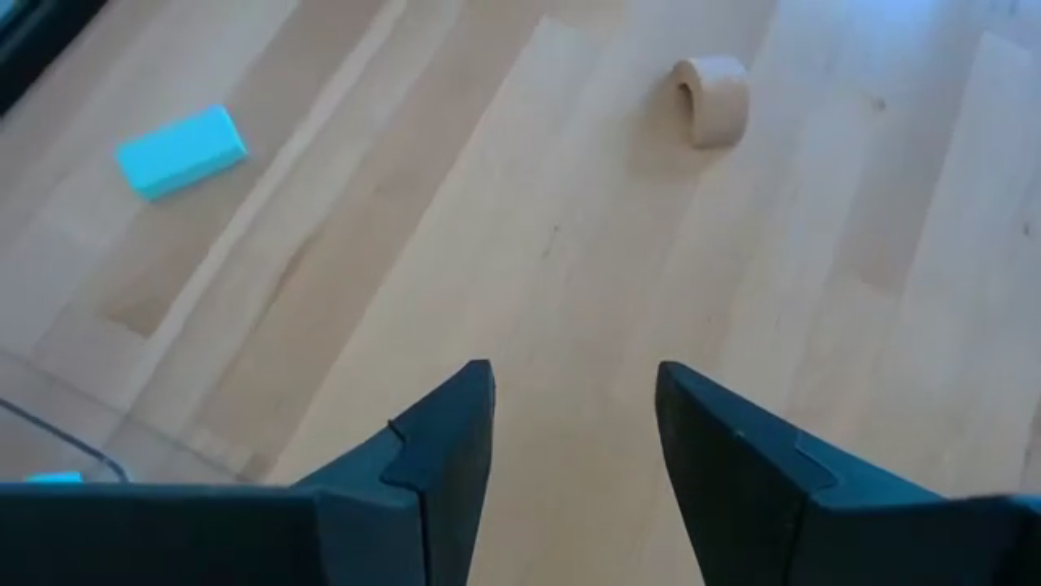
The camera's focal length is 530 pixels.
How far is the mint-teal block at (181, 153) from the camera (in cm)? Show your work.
True size ≈ 6.2 cm
Edge pixels: (127, 177), (234, 130)
Apparent size = √((234 - 127)² + (177 - 130)²) = 117 px
Distance from the camera = focal length × true size / apparent size = 530 × 6.2 / 117 = 28.1 cm
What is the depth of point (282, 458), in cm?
26.8
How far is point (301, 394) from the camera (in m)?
0.277
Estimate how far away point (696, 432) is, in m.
0.083
